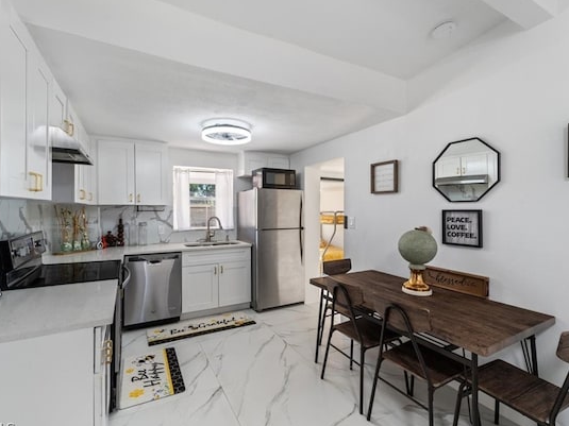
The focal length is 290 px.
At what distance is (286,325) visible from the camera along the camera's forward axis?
3.20m

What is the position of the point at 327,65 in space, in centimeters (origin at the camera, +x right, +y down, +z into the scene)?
(31, -109, 211)

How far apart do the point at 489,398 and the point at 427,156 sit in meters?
1.79

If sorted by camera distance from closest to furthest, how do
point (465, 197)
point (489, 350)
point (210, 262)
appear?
point (489, 350) → point (465, 197) → point (210, 262)

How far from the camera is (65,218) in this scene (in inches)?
125

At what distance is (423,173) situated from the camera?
93.3 inches

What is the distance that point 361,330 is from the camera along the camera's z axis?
2098mm

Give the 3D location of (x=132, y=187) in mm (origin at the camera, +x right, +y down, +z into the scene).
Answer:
(-1826, -304, 3399)

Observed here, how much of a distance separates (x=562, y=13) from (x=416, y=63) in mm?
818

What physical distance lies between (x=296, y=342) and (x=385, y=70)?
258 cm

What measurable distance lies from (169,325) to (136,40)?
281cm

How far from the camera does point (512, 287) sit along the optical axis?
1.79m

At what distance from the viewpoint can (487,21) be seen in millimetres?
1782

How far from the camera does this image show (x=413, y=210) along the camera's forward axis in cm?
245

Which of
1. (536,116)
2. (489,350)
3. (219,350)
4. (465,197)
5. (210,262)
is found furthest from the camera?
(210,262)

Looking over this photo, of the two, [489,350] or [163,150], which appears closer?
[489,350]

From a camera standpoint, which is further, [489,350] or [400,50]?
[400,50]

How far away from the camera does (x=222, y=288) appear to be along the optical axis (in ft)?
11.6

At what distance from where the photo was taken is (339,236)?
597cm

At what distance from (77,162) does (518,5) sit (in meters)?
2.89

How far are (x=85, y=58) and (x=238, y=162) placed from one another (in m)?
2.71

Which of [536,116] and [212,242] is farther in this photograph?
[212,242]

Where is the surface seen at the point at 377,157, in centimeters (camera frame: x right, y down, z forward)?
(92, -55, 285)
